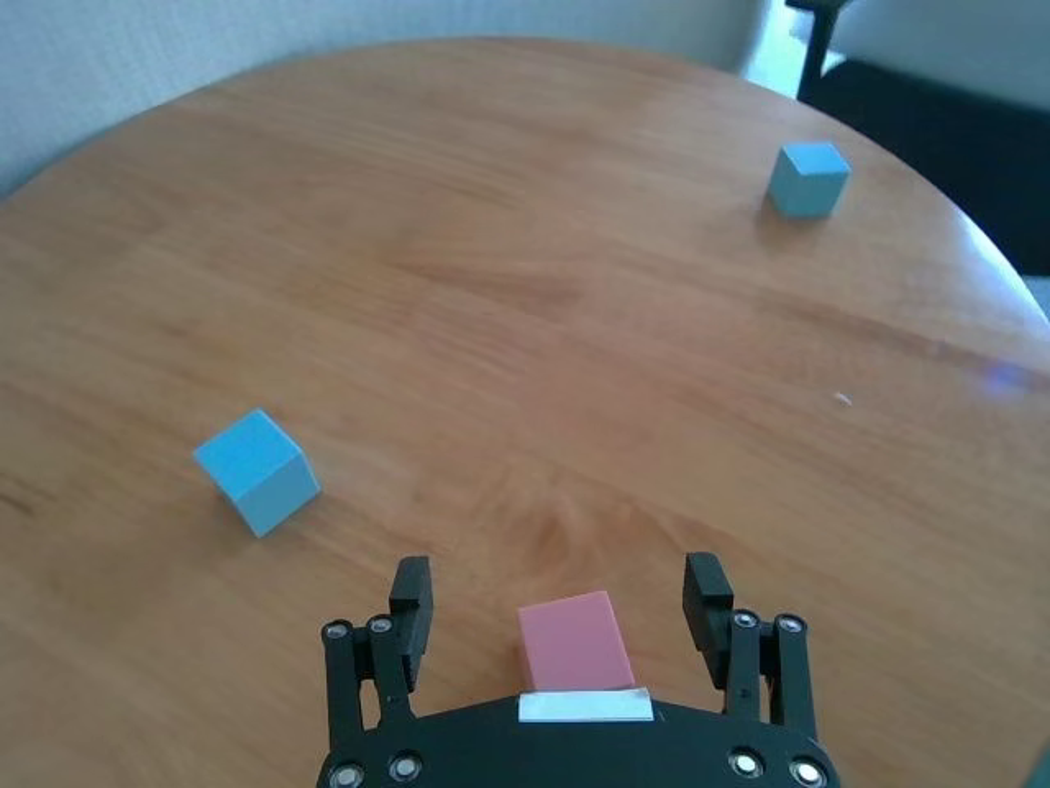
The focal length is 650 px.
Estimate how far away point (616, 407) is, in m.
0.294
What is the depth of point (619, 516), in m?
0.260
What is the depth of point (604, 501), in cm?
26.4
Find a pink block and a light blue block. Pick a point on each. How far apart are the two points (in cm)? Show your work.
Pink block: at (573, 645), depth ≈ 19.8 cm
Light blue block: at (256, 470), depth ≈ 23.7 cm
Difference in the image plane ≈ 12.4 cm
Depth difference = 23.7 − 19.8 = 3.9 cm
Distance = √(difference in the image plane² + depth difference²) = √(12.4² + 3.9²) = 13.0 cm
